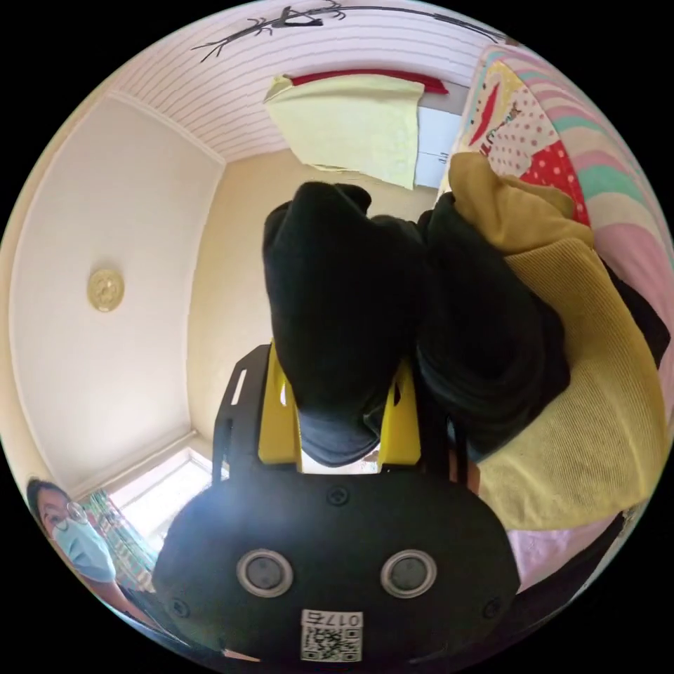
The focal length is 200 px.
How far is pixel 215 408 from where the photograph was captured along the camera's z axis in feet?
6.645
